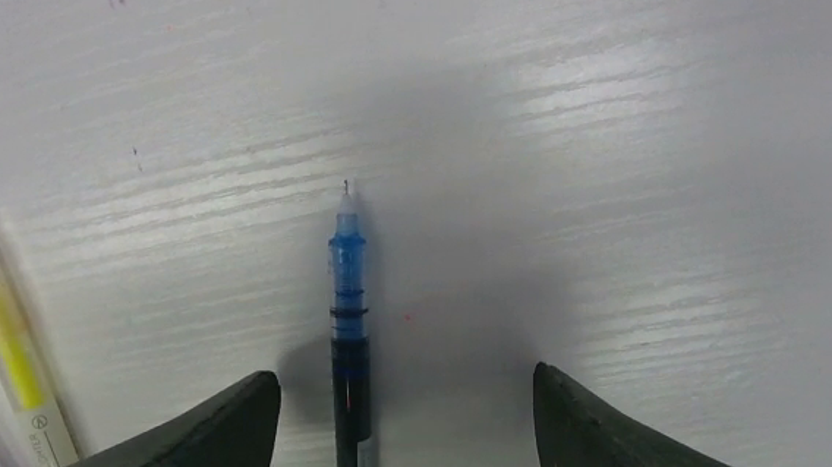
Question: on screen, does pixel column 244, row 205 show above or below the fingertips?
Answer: above

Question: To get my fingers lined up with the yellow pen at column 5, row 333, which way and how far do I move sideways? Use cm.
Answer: left by 10.7

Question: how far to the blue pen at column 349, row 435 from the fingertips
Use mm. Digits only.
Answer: 21

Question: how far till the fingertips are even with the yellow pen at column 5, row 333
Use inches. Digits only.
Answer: 0.5

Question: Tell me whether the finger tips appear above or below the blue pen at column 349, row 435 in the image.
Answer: above

